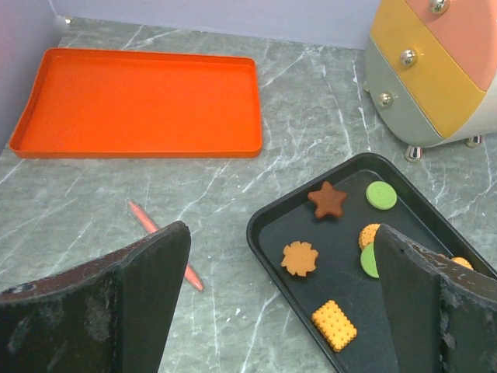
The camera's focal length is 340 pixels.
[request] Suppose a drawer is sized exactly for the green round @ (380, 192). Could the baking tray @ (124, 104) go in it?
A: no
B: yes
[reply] A
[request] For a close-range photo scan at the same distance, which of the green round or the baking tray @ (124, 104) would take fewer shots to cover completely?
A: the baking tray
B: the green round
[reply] B
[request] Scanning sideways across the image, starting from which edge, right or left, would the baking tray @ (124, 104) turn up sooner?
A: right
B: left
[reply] B
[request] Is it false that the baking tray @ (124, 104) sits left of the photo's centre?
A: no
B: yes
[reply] A
